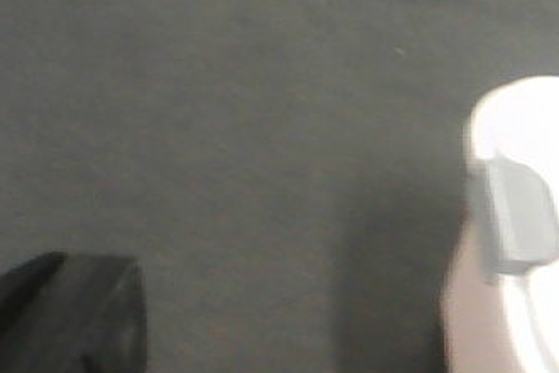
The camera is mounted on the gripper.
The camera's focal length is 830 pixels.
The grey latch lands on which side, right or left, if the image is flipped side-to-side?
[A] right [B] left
B
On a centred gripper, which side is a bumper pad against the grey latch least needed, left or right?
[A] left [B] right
A
